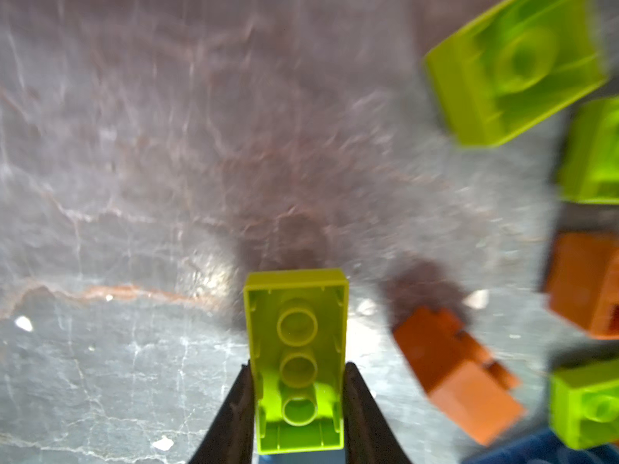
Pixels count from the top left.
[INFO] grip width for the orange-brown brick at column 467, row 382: 1.0 inches
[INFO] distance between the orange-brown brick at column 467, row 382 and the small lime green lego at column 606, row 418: 3.7 inches
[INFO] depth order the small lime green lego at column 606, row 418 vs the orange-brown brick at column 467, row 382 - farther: the small lime green lego
